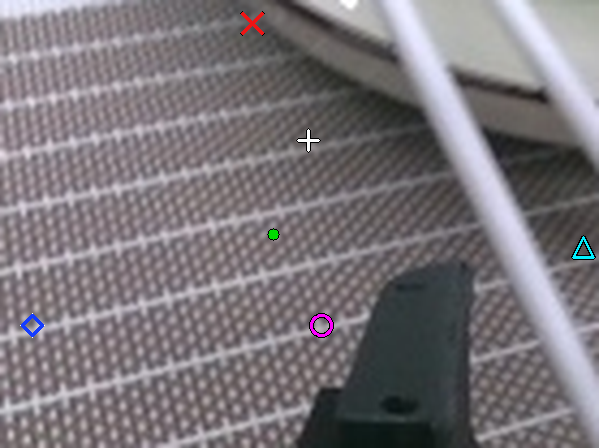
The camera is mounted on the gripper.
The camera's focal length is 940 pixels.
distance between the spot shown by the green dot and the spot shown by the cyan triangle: 5 centimeters
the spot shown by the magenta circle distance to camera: 15 centimeters
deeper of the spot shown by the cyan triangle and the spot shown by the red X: the spot shown by the red X
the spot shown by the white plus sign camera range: 18 centimeters
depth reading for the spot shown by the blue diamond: 15 centimeters
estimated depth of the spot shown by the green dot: 16 centimeters
